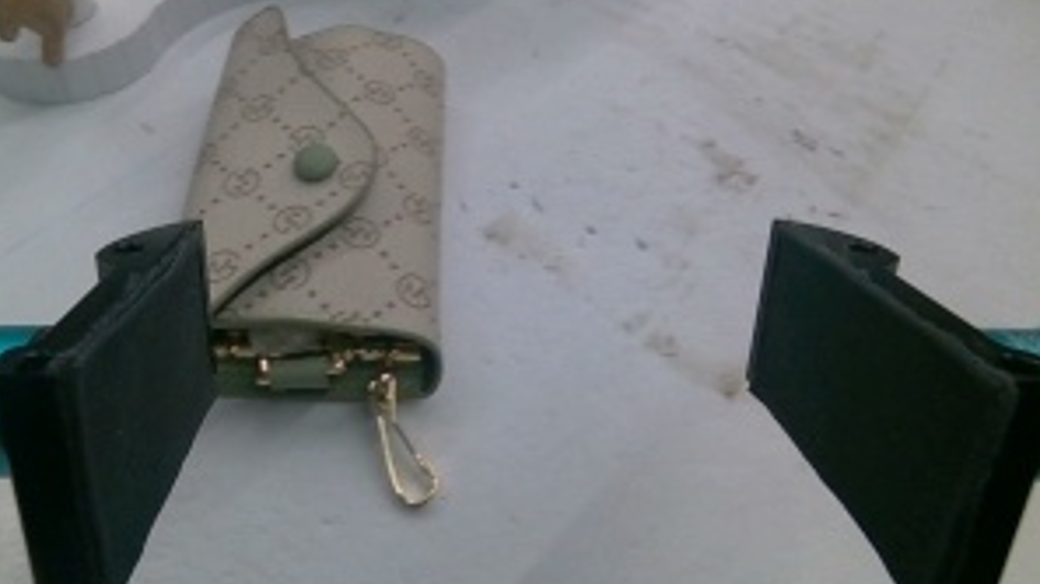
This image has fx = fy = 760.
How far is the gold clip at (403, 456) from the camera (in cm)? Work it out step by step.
Actual size ≈ 2.7 cm
Opposite edges: (371, 382), (423, 501)
Size in pixels = √((423 - 371)² + (501 - 382)²) = 130 px
Depth = focal length · actual size / size in pixels = 760 · 2.7 / 130 = 15.8 cm
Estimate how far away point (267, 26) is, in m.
0.207
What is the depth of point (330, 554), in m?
0.151
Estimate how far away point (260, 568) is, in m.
0.149
